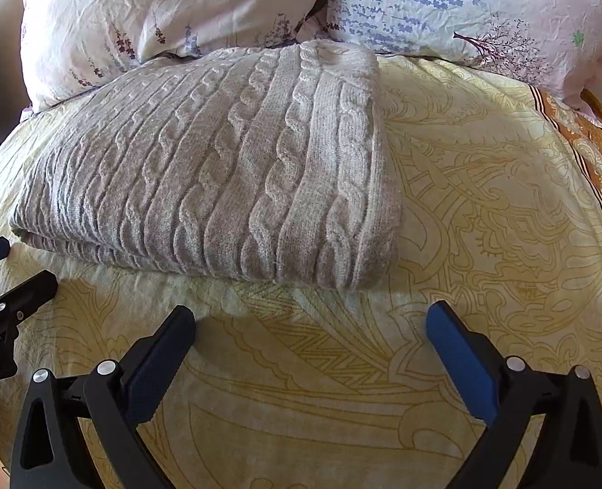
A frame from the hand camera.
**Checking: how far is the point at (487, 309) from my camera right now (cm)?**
About 10.7cm from the camera.

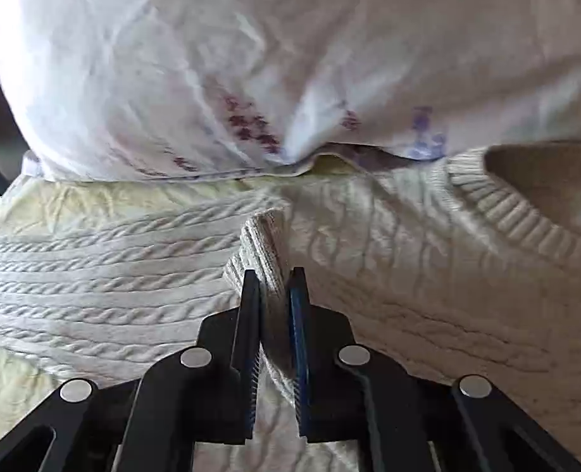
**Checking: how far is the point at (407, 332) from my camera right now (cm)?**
About 16.1cm from the camera.

